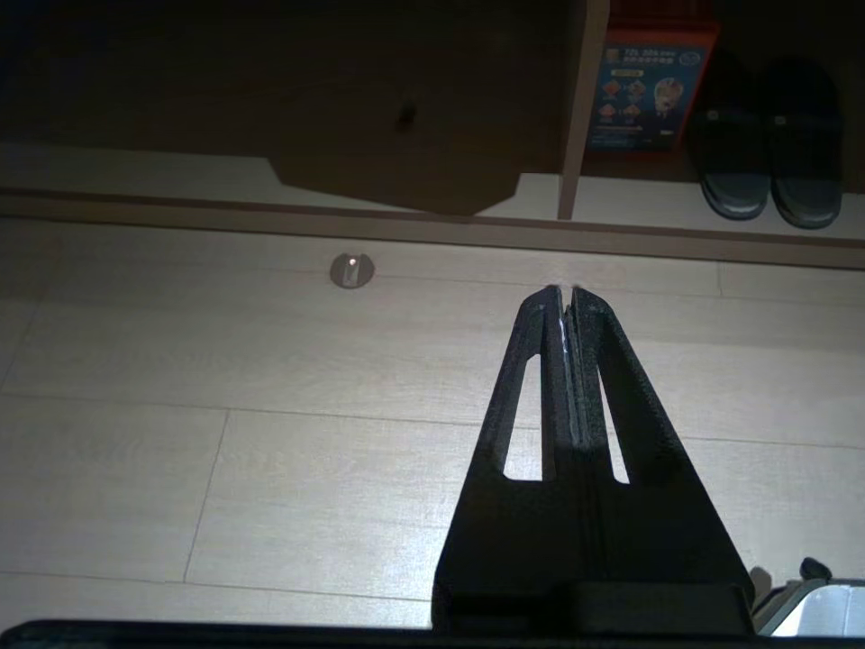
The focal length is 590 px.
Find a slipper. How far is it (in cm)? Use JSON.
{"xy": [796, 86], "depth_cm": 80.1}
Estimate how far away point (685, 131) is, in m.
0.79
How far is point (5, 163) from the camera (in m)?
0.76
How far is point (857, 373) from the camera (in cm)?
75.2
